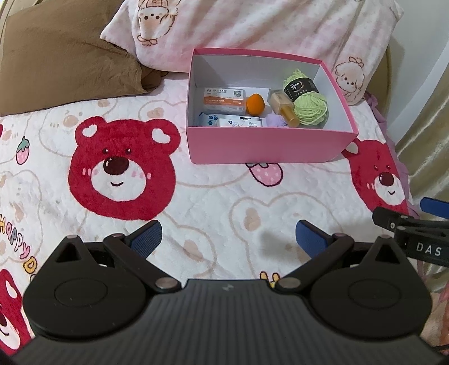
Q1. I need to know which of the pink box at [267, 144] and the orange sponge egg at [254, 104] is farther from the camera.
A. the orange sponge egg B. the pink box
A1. A. the orange sponge egg

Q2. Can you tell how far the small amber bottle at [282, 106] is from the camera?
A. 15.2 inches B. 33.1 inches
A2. A. 15.2 inches

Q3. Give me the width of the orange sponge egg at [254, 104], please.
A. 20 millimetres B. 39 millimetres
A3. B. 39 millimetres

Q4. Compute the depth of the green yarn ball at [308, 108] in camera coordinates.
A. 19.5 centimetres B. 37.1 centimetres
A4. B. 37.1 centimetres

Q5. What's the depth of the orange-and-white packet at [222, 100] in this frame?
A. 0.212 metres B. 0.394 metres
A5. B. 0.394 metres

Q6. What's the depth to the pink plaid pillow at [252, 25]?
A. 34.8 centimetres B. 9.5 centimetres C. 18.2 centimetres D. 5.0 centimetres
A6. A. 34.8 centimetres

